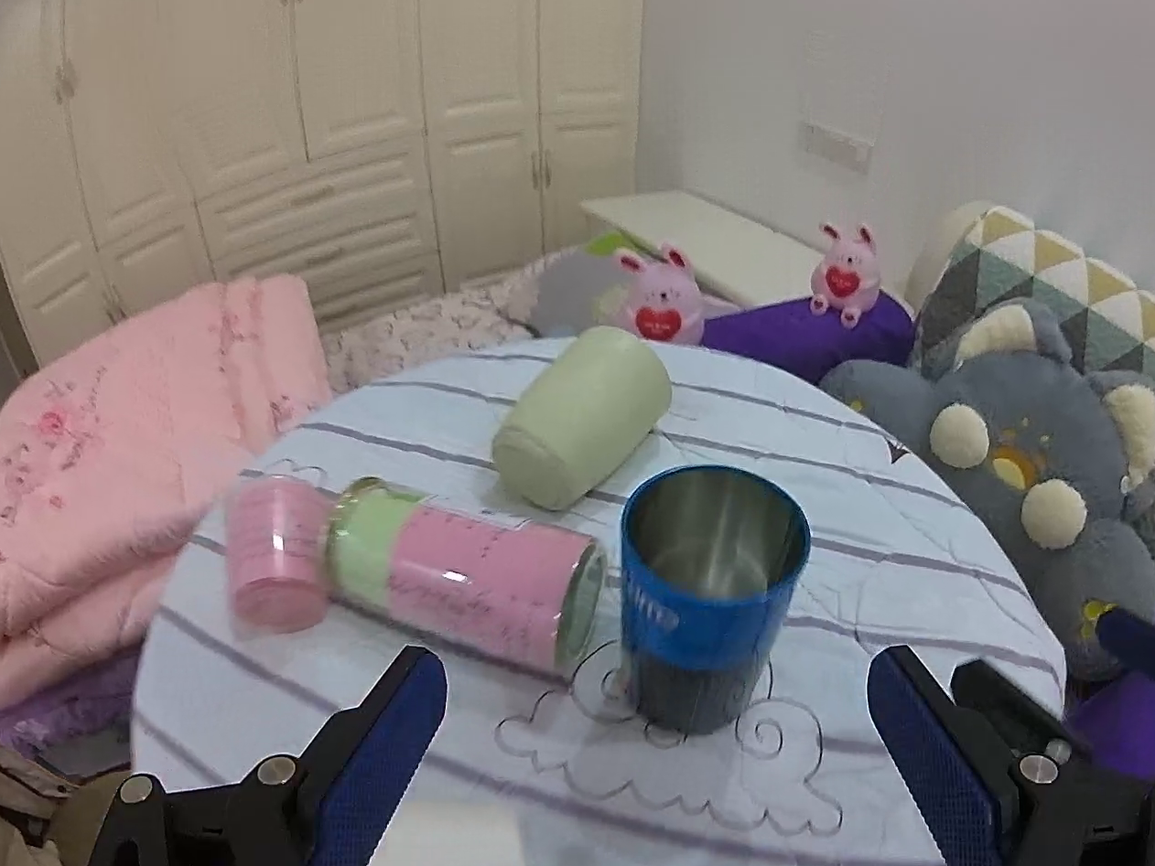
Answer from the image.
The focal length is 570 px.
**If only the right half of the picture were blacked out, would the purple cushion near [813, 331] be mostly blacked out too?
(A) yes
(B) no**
A

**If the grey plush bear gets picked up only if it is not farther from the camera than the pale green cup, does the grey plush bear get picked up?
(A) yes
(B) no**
B

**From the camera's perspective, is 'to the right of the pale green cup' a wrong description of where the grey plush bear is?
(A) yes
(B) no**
B

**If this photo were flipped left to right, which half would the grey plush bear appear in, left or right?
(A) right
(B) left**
B

